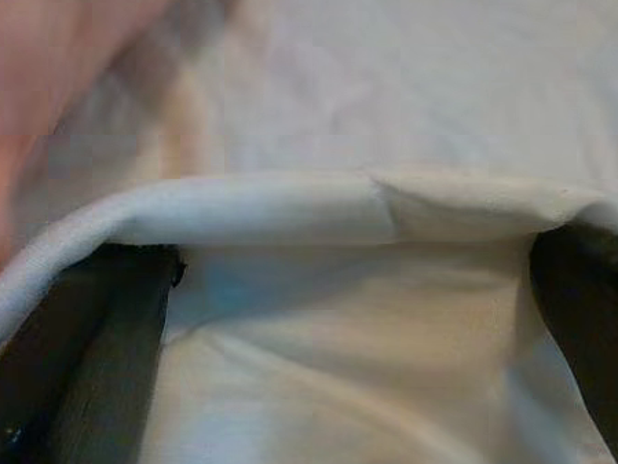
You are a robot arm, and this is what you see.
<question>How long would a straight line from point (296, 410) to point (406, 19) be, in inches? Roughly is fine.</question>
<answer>10 inches.</answer>
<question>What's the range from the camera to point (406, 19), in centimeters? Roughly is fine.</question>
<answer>31 centimeters.</answer>
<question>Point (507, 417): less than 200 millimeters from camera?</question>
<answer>Yes.</answer>
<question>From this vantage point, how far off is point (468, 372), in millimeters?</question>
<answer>106 millimeters.</answer>
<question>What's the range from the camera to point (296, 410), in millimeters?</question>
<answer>102 millimeters.</answer>
